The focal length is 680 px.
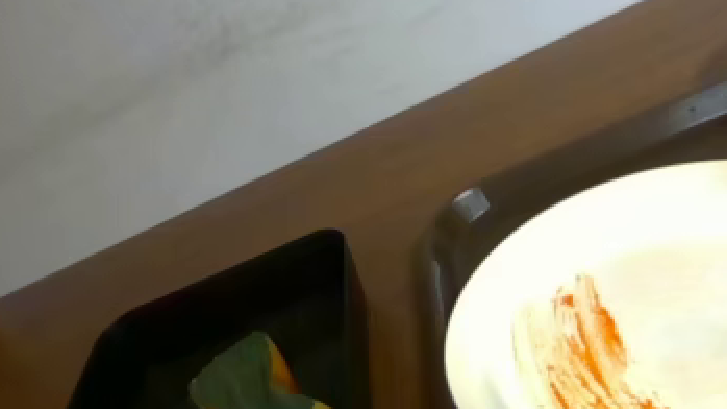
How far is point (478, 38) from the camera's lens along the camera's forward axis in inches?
23.11

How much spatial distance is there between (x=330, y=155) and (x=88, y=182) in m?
0.247

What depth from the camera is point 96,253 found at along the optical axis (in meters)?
0.694

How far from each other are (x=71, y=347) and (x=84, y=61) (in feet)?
0.825

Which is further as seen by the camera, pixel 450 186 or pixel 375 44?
pixel 375 44

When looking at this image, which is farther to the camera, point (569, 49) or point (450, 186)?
point (569, 49)

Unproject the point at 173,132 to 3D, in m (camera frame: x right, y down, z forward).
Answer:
(-0.179, -0.067, 0.626)

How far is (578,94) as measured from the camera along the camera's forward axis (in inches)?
19.48

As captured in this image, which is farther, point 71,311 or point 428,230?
point 71,311

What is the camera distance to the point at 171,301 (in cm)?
43.3

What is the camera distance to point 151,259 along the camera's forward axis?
60.9cm

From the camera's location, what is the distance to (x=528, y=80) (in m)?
0.550

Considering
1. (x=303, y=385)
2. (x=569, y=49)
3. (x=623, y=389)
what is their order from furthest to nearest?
(x=569, y=49), (x=303, y=385), (x=623, y=389)

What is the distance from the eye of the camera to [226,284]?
0.428 m

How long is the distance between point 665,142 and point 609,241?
96 millimetres

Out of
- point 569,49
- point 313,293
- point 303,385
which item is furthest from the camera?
point 569,49

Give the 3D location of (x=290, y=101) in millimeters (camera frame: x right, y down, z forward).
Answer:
(-67, -92, 612)

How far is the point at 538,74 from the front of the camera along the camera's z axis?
55.3 cm

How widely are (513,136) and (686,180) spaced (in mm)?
165

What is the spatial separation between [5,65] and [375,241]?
387mm

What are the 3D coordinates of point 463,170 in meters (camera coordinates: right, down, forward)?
(0.069, -0.024, 0.483)

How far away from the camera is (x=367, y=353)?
355mm

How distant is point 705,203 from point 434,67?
1.023 feet
